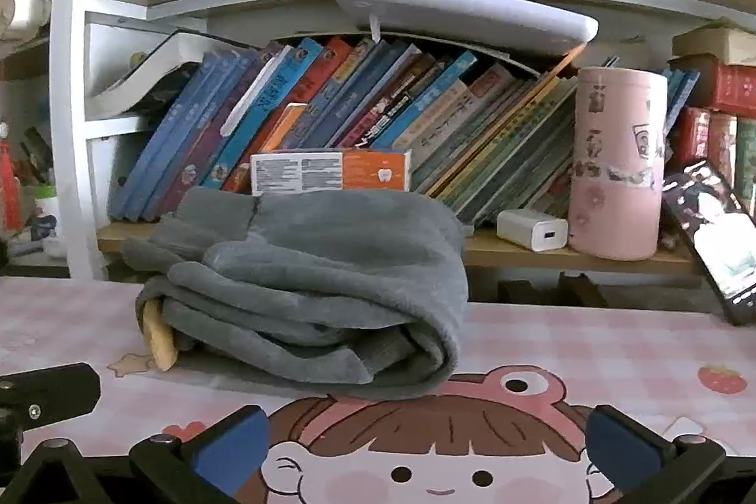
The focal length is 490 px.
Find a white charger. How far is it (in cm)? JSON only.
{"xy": [530, 230], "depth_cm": 40.9}
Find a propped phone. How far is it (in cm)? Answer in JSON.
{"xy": [725, 243], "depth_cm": 38.9}
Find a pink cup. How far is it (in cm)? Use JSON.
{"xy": [617, 163], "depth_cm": 37.1}
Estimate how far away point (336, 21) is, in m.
0.51
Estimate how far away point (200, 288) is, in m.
0.26
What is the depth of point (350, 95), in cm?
45.1
